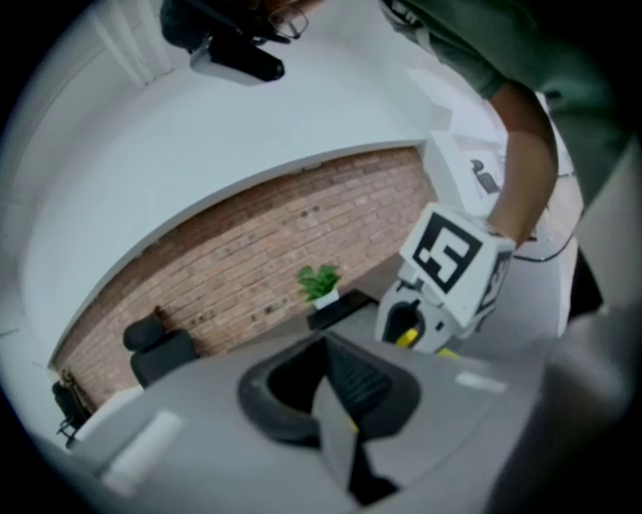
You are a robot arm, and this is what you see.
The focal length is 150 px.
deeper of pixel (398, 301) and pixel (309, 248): Pixel (309, 248).
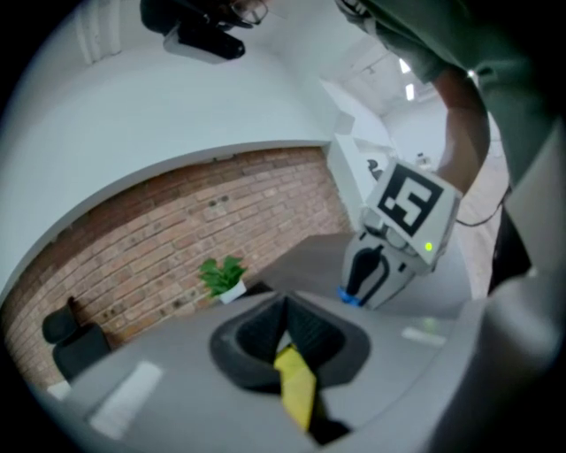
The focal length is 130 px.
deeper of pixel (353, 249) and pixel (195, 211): Pixel (195, 211).
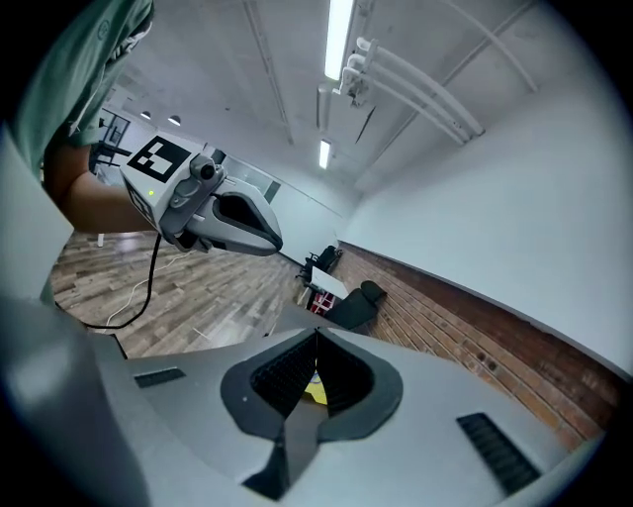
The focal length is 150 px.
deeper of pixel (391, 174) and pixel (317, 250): Pixel (317, 250).
